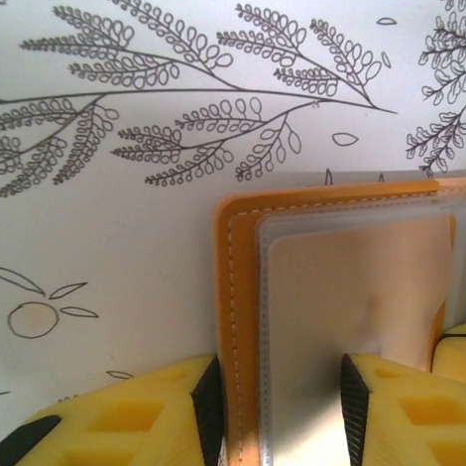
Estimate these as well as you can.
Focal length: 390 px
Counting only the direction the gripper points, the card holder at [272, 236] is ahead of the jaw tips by 0.6 cm.
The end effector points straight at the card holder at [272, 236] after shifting 0.2 cm to the left and 3.4 cm up.
